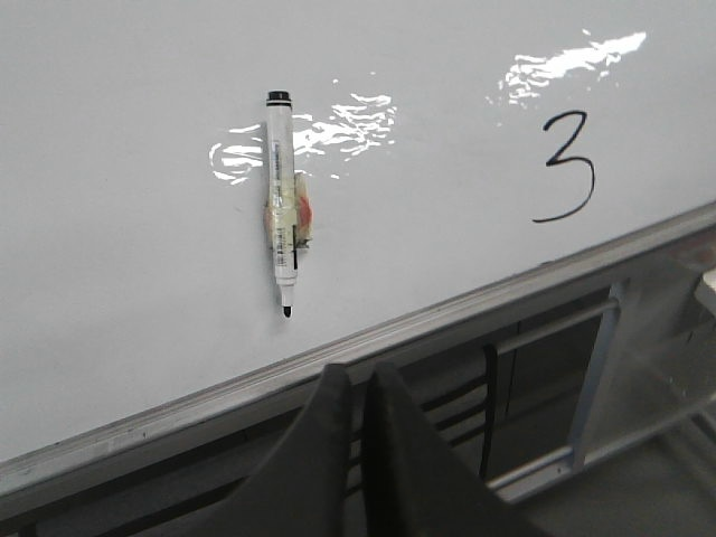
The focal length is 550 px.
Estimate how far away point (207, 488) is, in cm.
45.1
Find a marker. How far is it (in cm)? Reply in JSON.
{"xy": [280, 123], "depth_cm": 32.3}
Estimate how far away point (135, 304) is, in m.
0.34
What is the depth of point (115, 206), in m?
0.33
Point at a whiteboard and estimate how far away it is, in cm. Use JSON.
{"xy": [138, 290], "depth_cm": 33.5}
